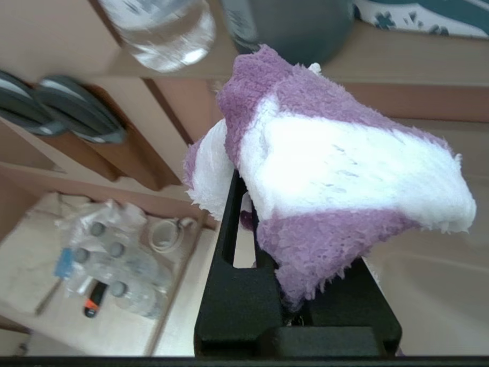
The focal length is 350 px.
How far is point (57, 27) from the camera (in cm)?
40.0
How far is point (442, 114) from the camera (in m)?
0.371
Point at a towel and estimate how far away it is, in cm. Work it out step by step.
Location: (19, 281)
Edges: (8, 306), (55, 193)
Apparent span = √((55 - 8)² + (306 - 193)²) = 122 px
Physical span ≈ 33.0 cm
Distance = focal length × physical span / apparent span = 350 × 33.0 / 122 = 94.7 cm
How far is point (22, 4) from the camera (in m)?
0.387
